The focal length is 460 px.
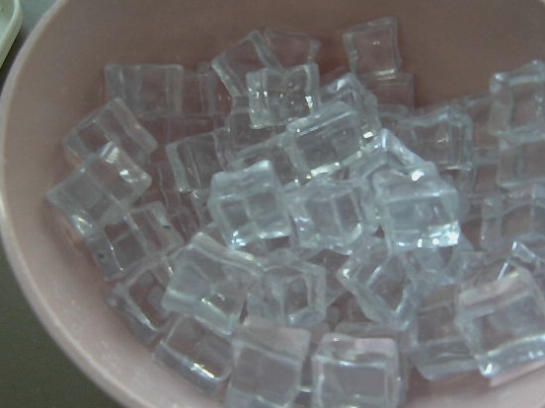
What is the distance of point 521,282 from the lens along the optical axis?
140 millimetres

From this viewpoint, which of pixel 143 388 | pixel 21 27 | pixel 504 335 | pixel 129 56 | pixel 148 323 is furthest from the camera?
pixel 21 27

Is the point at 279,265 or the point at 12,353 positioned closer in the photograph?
the point at 279,265

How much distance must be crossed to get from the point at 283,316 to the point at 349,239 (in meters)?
0.037

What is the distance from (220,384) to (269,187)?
0.234ft

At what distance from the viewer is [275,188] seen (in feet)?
0.568

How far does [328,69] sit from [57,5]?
124 millimetres

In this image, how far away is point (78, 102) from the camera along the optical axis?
17.5 centimetres

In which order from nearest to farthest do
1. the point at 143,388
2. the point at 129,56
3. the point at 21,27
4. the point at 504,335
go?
the point at 143,388, the point at 504,335, the point at 129,56, the point at 21,27

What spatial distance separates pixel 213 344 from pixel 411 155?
4.05 inches

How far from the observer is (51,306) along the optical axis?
117 mm

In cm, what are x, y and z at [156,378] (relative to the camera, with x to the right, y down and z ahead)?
(-3.5, 5.3, 13.6)

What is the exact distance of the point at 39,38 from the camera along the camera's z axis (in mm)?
157

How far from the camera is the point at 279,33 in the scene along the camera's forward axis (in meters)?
0.220

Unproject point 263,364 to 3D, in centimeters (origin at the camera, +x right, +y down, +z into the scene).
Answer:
(-0.3, 5.1, 14.6)

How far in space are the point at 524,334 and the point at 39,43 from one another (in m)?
0.182

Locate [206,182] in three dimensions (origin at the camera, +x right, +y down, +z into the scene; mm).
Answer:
(-27, -9, 192)

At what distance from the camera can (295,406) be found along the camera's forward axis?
0.142 meters

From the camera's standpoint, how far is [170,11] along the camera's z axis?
200 mm

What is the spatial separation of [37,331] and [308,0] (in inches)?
7.74

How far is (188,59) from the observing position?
21.2 centimetres

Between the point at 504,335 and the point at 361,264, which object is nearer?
the point at 504,335

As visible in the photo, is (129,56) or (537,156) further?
(129,56)
